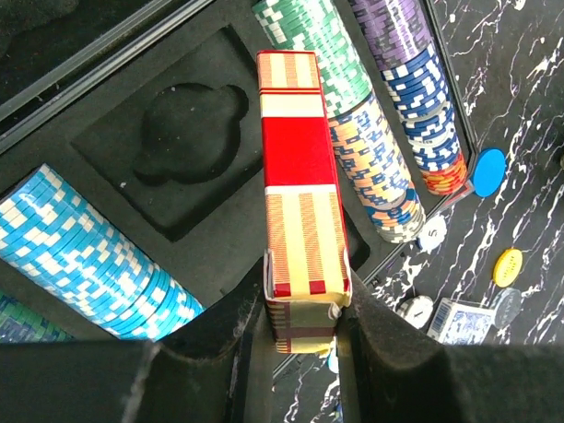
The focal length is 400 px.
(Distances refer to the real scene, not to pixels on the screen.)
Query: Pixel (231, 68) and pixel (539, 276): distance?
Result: 52.9 centimeters
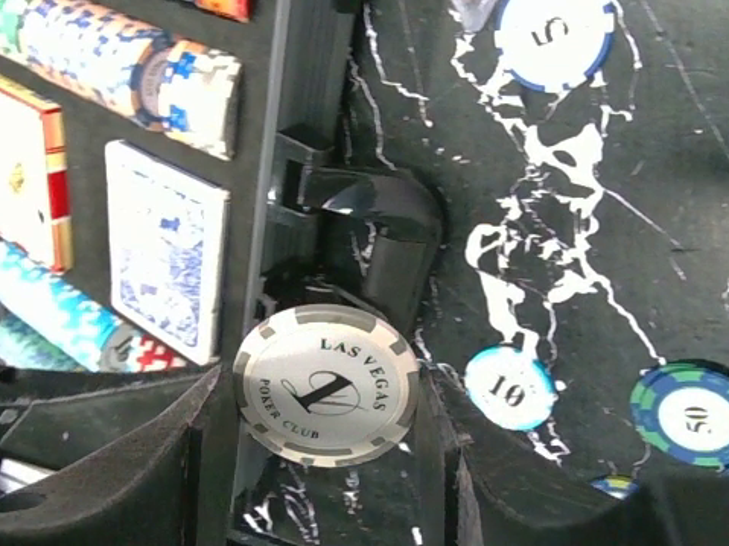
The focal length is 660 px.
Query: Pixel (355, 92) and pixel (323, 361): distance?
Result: 17.3 centimeters
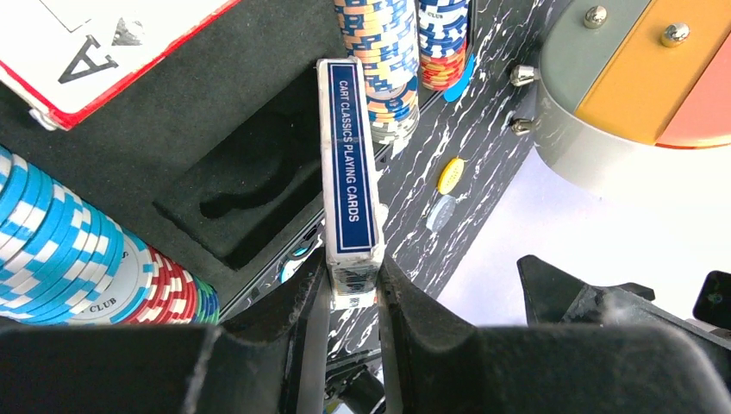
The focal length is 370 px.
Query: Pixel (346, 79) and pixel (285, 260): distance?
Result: 12.3 centimeters
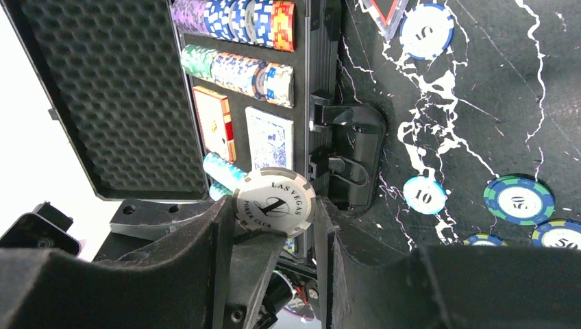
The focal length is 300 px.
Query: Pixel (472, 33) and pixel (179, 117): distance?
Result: 38.9 centimeters
